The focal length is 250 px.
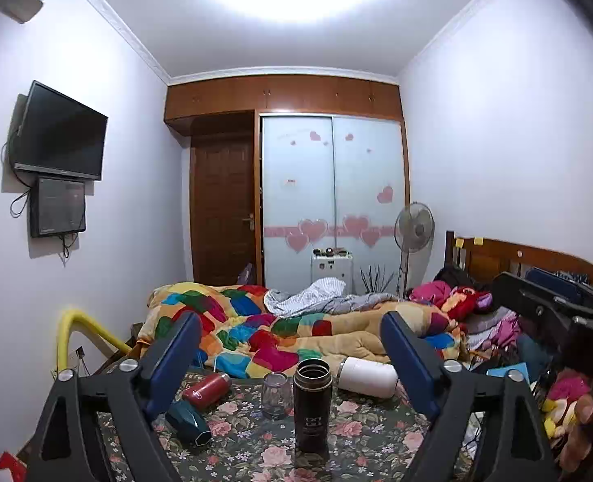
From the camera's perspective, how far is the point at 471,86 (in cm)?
117.6

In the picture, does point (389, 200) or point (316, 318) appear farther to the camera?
point (389, 200)

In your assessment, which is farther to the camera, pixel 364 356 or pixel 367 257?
pixel 367 257

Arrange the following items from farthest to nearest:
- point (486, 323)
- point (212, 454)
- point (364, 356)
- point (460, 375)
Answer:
point (486, 323)
point (364, 356)
point (212, 454)
point (460, 375)

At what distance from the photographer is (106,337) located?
1159 mm

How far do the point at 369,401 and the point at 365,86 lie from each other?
279.9 centimetres

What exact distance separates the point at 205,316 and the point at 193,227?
2.238 metres

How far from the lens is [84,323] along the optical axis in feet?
3.310

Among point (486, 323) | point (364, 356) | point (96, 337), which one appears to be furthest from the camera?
point (96, 337)

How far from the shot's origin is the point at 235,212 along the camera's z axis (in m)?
2.952

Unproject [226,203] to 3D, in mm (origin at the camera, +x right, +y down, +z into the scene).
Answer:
(-845, -462, 2937)

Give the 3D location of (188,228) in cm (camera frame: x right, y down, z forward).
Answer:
(-136.2, -16.0, 295.5)

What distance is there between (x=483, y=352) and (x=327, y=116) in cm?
235.2

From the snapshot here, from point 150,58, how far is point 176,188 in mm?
1578

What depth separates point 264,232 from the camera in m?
2.406

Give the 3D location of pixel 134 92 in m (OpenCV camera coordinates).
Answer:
(-1.360, -1.268, 1.507)

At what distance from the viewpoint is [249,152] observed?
9.466 feet

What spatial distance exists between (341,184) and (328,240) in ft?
1.845

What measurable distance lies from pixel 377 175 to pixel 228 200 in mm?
1735

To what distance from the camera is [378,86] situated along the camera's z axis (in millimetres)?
2289

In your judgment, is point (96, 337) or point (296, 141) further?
point (296, 141)

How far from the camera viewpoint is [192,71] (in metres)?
2.025

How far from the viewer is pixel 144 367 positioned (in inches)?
3.02
